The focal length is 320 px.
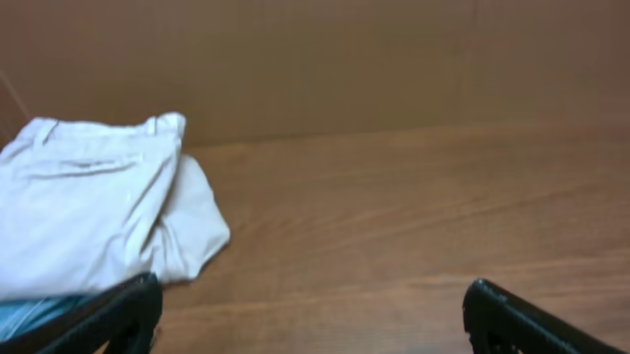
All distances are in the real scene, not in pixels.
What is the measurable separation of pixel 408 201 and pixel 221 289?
0.867 feet

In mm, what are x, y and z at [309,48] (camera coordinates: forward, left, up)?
(551, 11, 223)

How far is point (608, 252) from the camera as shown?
1.139 ft

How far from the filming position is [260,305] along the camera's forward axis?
31.1 centimetres

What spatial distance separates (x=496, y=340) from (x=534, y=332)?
0.018 m

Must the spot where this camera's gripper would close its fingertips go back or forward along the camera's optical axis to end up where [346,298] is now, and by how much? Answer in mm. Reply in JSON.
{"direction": "forward", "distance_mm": 219}

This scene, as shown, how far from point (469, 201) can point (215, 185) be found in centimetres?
37.3

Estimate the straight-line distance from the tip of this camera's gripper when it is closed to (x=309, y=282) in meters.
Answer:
0.249

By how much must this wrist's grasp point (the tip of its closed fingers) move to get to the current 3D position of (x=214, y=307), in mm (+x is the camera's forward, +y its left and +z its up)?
(216, 99, -93)

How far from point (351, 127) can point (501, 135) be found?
28.2cm

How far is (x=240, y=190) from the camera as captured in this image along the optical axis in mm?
485

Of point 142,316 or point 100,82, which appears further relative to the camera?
point 100,82

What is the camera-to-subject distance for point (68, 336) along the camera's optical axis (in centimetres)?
6.0

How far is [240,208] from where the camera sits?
444 mm

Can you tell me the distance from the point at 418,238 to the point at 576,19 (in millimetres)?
538

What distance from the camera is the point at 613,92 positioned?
661 mm

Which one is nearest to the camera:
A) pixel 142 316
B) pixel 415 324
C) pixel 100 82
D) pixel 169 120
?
pixel 142 316

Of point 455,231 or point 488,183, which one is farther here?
point 488,183

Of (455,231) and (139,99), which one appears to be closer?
(455,231)

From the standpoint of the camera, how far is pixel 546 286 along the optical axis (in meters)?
0.313

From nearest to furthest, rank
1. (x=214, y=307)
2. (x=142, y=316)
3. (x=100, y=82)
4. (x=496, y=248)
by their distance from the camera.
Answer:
(x=142, y=316) < (x=214, y=307) < (x=496, y=248) < (x=100, y=82)

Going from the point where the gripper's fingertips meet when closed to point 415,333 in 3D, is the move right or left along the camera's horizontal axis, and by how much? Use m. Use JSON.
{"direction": "right", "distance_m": 0.089}

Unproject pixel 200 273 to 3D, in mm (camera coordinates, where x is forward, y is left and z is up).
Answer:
(348, 127, -105)

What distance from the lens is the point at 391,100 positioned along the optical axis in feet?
2.027

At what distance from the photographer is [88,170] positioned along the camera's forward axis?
1.208 feet

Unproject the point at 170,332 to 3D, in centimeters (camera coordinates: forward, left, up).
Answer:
(29.0, 13.3, -14.2)

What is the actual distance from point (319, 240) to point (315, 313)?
0.099 meters
